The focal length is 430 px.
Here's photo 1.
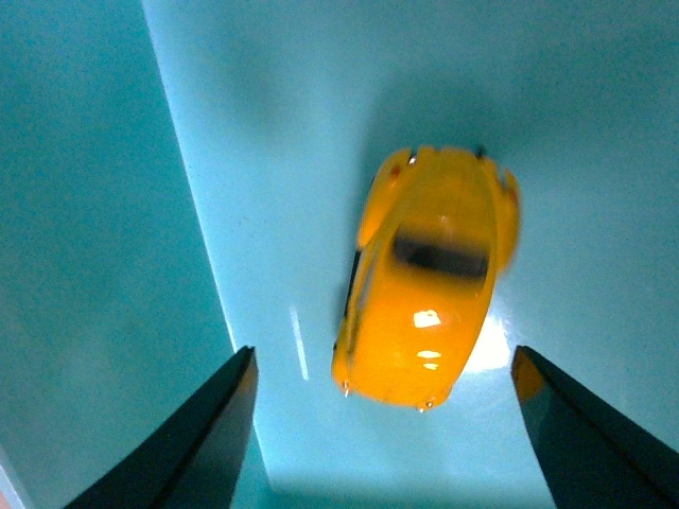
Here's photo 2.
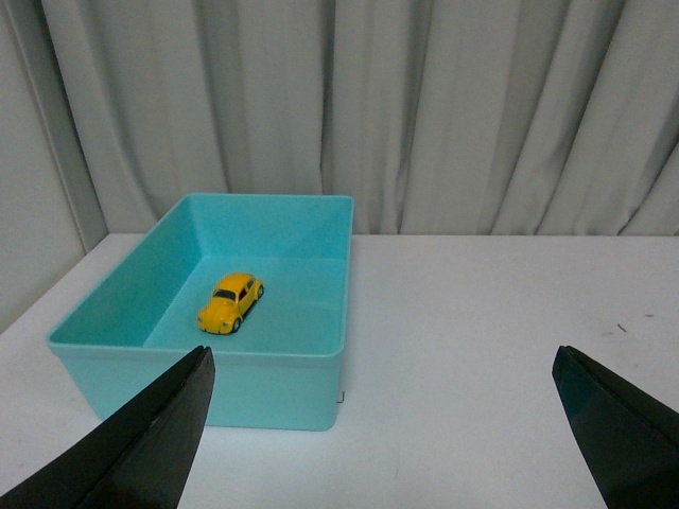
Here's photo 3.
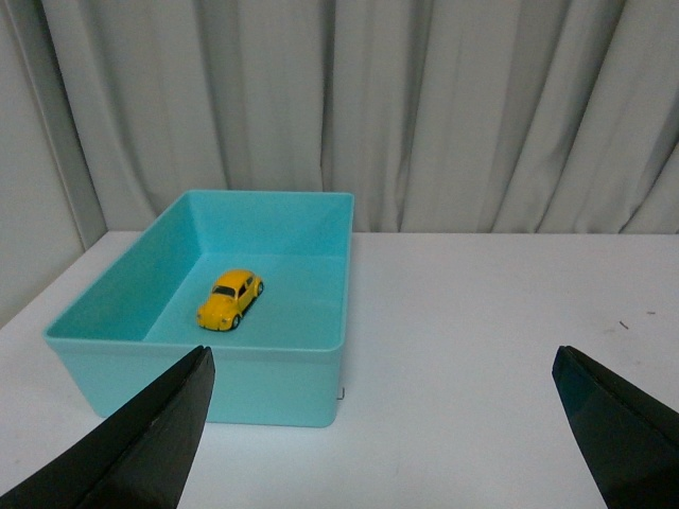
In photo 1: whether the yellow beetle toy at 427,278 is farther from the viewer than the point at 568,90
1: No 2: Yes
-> 1: No
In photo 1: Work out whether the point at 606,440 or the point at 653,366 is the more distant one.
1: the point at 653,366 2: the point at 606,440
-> 1: the point at 653,366
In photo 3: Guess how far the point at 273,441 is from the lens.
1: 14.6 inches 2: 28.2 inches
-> 1: 14.6 inches
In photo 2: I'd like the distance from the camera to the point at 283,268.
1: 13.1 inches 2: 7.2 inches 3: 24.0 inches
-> 3: 24.0 inches
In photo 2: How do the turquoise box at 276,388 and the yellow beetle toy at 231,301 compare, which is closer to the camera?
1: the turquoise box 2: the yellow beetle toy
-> 1: the turquoise box
